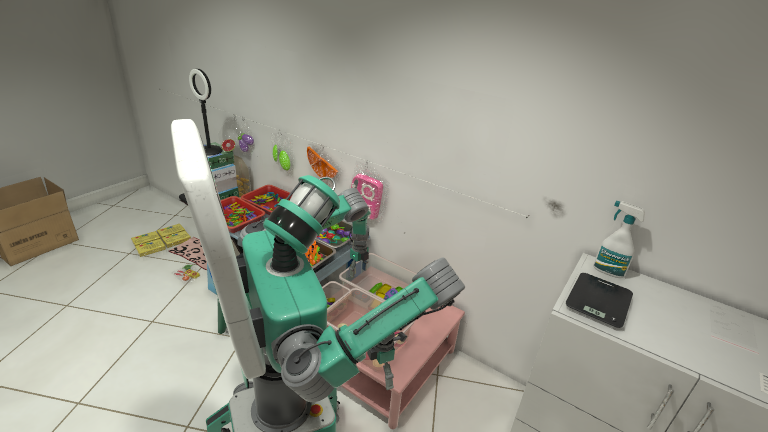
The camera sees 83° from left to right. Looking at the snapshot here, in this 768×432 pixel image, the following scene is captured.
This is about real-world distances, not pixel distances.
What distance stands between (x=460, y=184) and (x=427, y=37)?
1.985ft

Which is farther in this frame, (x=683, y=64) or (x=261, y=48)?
(x=261, y=48)

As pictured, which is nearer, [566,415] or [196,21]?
[566,415]

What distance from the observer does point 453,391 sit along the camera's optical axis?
202.8 centimetres

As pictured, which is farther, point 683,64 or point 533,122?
point 533,122

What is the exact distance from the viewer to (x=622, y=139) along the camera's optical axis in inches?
56.48

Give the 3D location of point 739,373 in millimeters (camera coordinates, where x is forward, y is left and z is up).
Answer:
(1188, -971, -430)

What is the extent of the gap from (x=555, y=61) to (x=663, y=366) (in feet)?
3.25

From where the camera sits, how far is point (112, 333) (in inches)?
86.42

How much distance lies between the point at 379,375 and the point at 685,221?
122.6 centimetres

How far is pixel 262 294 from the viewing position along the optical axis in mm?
1074

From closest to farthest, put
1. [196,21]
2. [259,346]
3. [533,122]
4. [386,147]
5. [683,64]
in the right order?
[259,346], [683,64], [533,122], [386,147], [196,21]

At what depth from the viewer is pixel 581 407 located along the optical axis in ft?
4.67

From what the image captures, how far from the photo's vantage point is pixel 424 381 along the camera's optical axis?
6.510ft

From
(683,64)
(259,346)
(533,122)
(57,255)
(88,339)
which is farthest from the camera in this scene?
(57,255)

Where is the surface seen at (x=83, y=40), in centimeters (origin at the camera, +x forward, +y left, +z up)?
(285.8, 197.4, 115.3)

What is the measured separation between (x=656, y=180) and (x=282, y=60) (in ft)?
5.66

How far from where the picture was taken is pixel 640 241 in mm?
1525

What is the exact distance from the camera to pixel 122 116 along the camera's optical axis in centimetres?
322.2

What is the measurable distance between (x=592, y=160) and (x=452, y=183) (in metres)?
0.57

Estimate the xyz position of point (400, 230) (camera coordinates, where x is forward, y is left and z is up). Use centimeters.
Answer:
(216.1, -8.2, -7.2)

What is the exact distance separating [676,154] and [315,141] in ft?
5.16

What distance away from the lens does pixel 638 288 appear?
1487 mm
